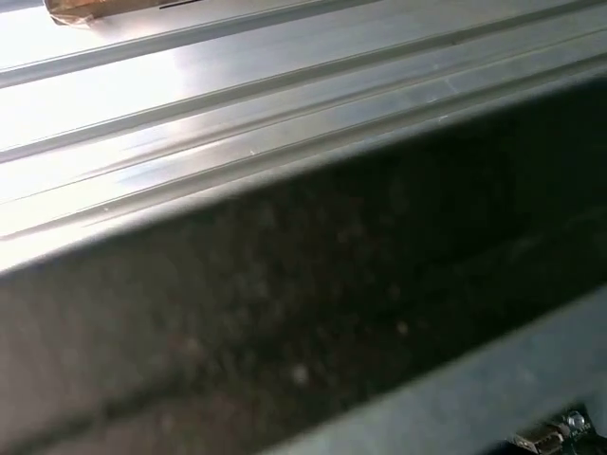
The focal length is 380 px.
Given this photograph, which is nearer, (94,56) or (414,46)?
(94,56)

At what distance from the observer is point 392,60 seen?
0.213 meters

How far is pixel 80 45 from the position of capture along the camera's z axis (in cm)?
18.9

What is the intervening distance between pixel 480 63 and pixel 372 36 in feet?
0.222

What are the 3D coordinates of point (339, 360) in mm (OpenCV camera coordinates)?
(16, 58, 169)

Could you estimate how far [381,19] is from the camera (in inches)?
8.56

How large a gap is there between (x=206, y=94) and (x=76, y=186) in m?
0.077

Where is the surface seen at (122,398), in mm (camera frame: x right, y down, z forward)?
(-77, 71, 158)

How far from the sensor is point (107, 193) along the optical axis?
0.175 meters

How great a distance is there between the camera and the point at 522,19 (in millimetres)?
233

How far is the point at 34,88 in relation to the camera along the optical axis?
181mm

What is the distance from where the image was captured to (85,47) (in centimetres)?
18.9

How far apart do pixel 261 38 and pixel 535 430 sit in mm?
241

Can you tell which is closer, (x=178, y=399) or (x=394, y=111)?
(x=178, y=399)

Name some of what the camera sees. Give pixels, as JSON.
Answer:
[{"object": "dark case wall", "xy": [313, 312]}]

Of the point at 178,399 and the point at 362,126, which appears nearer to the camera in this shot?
the point at 178,399

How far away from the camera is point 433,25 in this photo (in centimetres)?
22.2

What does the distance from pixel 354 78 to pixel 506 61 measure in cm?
9.9
